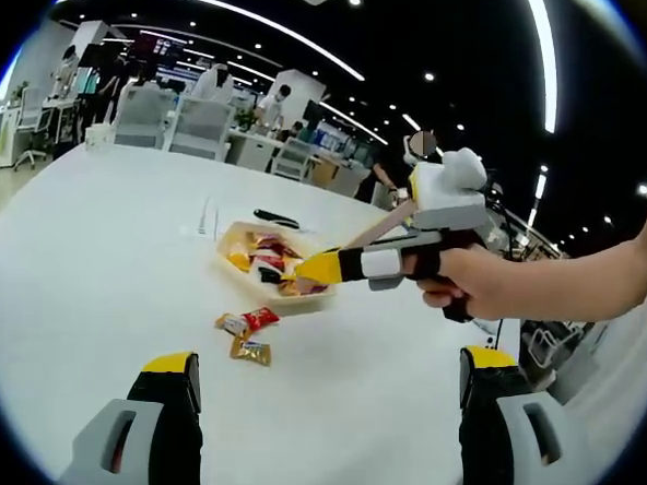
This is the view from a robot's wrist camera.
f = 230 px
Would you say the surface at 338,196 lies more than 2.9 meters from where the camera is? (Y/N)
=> N
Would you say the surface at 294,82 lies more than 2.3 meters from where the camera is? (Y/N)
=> Y
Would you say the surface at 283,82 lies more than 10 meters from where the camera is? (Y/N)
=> N
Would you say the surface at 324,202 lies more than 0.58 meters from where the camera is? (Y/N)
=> Y
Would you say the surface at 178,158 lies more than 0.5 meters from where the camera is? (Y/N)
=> Y
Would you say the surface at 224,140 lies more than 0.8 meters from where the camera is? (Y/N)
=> Y
